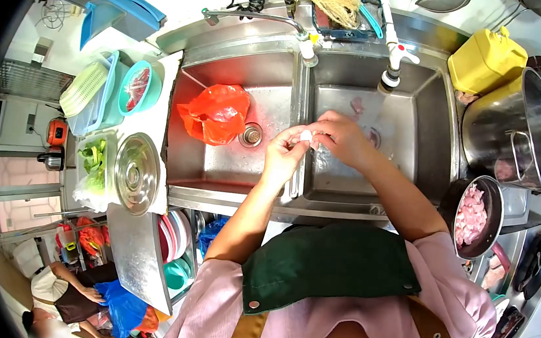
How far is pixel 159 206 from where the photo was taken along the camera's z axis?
2.097 ft

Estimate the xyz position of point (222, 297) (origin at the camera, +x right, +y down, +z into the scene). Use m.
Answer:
(-0.064, 0.162, 0.212)

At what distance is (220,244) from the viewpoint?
1.197 ft

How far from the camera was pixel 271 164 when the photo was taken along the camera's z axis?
35.8 cm

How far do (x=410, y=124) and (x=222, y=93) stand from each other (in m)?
0.807

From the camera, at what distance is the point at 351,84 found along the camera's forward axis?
74.6cm

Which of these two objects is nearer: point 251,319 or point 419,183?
point 251,319

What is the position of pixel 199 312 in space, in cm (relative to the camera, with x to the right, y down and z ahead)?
(-8.8, 16.9, 18.4)

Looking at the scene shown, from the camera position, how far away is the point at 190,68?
2.256 ft

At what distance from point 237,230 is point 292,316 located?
0.206 metres

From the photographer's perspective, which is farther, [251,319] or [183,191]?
[183,191]

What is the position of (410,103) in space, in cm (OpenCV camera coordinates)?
(58.5, -28.5, 66.8)

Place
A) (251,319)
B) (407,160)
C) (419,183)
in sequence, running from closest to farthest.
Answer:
(251,319), (419,183), (407,160)

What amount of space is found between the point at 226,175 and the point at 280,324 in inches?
30.30

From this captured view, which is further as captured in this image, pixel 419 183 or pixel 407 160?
pixel 407 160

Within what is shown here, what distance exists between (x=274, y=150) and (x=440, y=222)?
0.334 metres

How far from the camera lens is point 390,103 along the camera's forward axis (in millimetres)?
696

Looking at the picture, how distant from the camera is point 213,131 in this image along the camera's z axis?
1.998ft

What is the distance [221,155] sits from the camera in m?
0.899

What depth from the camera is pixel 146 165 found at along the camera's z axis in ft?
2.112

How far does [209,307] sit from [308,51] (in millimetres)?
536

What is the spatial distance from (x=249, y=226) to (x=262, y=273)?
4.85 inches

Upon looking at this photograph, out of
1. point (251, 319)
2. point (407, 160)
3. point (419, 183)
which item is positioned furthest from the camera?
point (407, 160)
